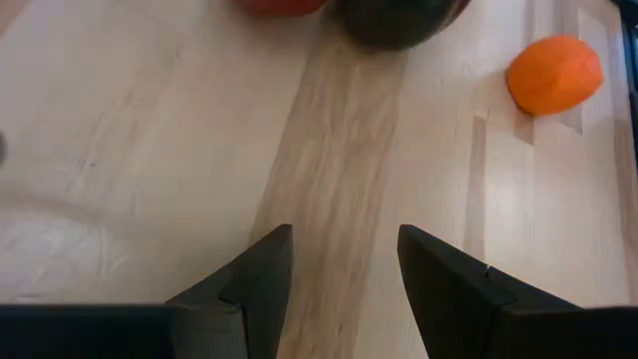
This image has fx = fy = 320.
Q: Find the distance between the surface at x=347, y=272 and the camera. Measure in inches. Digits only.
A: 5
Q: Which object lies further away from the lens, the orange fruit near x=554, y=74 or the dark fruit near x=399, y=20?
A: orange fruit
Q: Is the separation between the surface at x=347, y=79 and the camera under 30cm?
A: Yes.
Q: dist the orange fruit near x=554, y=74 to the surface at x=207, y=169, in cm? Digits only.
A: 17
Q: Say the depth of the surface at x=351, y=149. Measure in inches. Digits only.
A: 5
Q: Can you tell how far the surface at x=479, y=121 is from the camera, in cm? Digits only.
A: 17
